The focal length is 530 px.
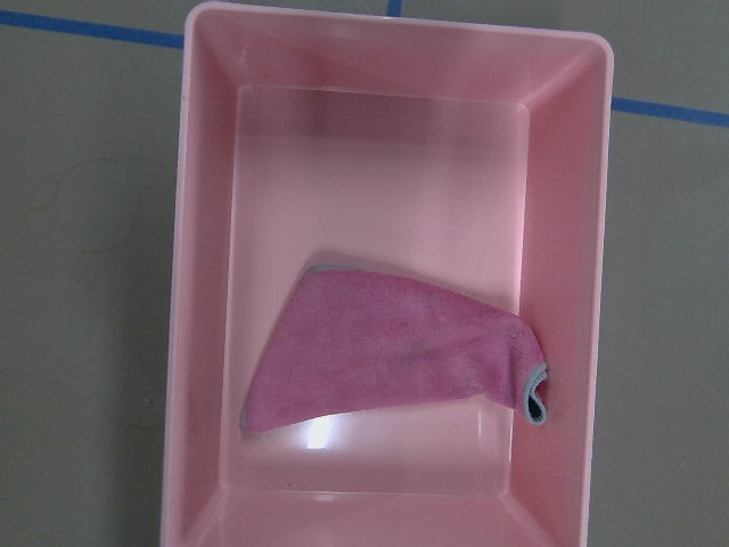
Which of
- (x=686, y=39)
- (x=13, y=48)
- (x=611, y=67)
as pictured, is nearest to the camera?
(x=611, y=67)

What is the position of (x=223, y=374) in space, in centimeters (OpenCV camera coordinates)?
(-10.6, 7.6, 39.3)

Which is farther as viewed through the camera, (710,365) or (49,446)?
(710,365)

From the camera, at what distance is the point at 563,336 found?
341mm

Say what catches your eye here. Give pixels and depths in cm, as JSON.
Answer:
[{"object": "pink bin", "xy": [205, 284], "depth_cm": 33.8}, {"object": "pink cloth", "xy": [387, 353], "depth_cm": 38.4}]

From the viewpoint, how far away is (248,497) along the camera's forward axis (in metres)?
0.39

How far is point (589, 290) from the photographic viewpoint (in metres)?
0.31

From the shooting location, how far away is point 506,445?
0.41 metres

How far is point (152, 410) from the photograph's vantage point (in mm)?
393

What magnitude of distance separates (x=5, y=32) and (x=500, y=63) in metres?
0.35

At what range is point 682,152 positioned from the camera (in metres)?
0.41

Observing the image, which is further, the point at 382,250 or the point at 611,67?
the point at 382,250

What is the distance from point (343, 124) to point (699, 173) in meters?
0.28

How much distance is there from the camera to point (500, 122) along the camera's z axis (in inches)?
15.86

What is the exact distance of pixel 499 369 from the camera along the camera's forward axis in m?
0.38

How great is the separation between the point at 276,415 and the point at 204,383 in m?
0.06

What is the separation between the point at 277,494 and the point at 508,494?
17.7 centimetres

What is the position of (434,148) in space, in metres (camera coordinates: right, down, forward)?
(0.052, -0.094, 0.400)
